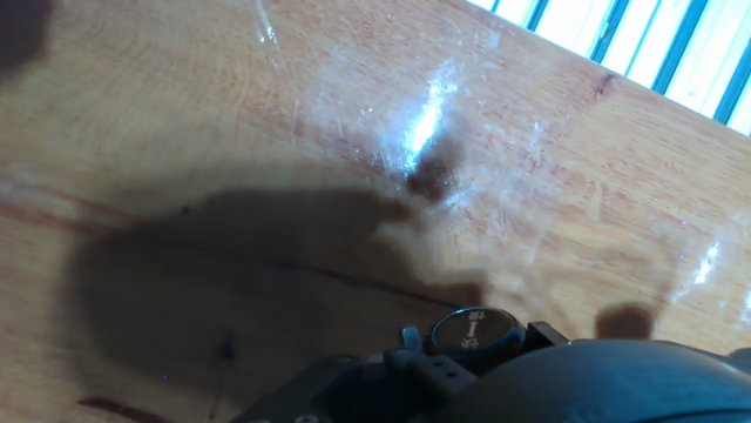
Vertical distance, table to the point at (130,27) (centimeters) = 0.0
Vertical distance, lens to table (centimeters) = 31.4
